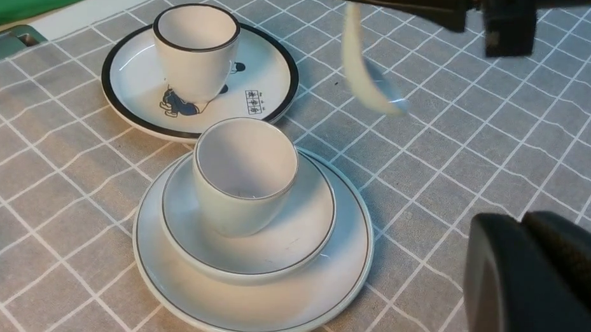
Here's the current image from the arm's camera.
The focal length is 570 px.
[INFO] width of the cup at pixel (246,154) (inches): 2.7
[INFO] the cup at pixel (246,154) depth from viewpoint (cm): 42.9
